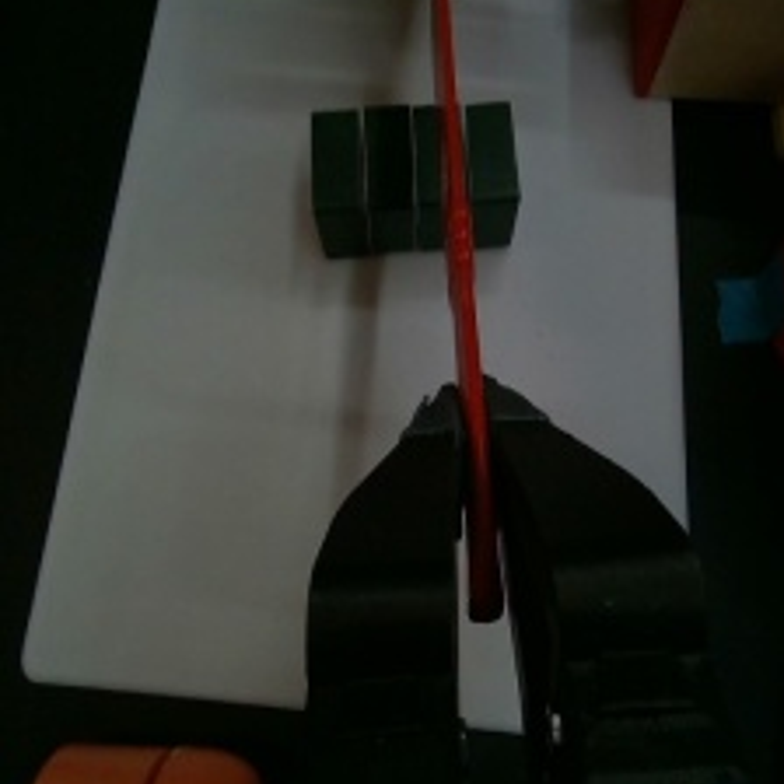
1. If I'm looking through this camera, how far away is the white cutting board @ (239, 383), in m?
0.256 m
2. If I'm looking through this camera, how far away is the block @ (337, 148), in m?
0.239 m
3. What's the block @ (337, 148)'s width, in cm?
2.1 cm
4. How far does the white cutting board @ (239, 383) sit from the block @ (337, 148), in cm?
9.4 cm
